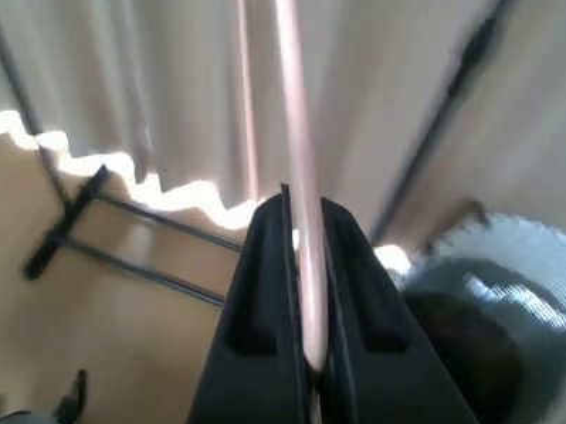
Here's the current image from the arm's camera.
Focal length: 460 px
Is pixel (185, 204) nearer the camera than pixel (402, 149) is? no
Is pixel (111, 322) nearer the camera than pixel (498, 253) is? no
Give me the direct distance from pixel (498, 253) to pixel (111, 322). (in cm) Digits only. 86.5
